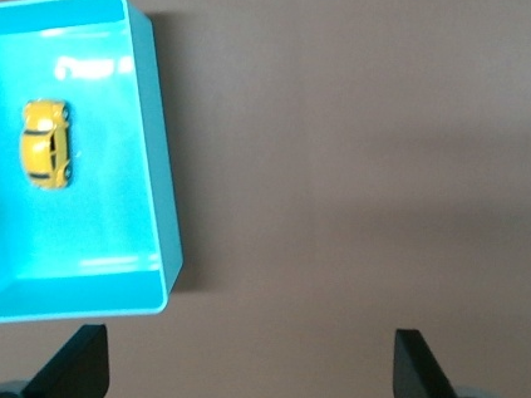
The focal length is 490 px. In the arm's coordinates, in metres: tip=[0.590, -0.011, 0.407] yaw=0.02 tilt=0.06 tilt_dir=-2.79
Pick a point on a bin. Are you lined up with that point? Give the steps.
Bin: at (156, 142)
Spot straight below the gripper: (293, 187)
Error right in the picture ~ -0.146 m
Error up in the picture ~ 0.057 m
Picture right, in the arm's axes = (cos(yaw), sin(yaw)) = (cos(0.02), sin(0.02)) = (1.000, 0.020)
Picture up, in the arm's axes = (-sin(yaw), cos(yaw)) = (-0.020, 1.000)
Move = error right * picture right + error up * picture up = -0.146 * (1.000, 0.020) + 0.057 * (-0.020, 1.000) = (-0.147, 0.054) m
New position = tip + move = (0.590, -0.011) + (-0.147, 0.054) = (0.443, 0.043) m
Length of the move = sqrt((-0.147)**2 + 0.054**2) = 0.157 m
Lined up (within 0.02 m)? 0.157 >= 0.02, so no
